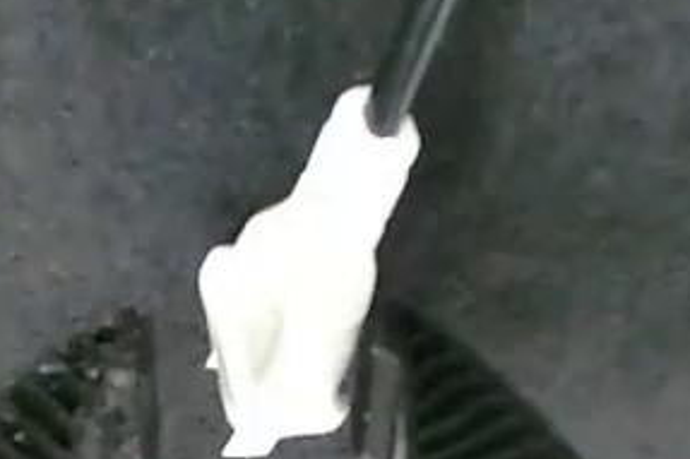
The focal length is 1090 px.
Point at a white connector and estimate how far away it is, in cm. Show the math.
Pixel: (284, 291)
Edges: (213, 250), (371, 292)
Apparent size = √((371 − 213)² + (292 − 250)²) = 163 px
Physical size ≈ 1.9 cm
Distance from the camera = focal length × physical size ÷ apparent size = 1090 × 1.9 ÷ 163 = 12.7 cm
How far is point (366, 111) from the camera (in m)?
0.110
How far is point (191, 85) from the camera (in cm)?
11.7
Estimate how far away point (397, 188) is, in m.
0.114
